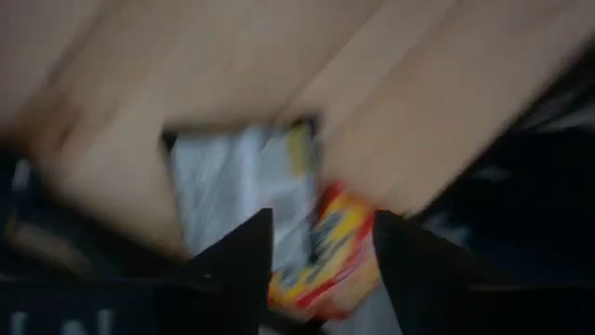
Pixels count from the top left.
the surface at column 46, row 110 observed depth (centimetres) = 21.2
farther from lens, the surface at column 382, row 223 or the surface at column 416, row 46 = surface at column 416, row 46
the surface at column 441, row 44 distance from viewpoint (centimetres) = 28.1
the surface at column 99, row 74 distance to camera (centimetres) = 21.3
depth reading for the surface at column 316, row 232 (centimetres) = 29.6
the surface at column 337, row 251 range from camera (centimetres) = 31.1
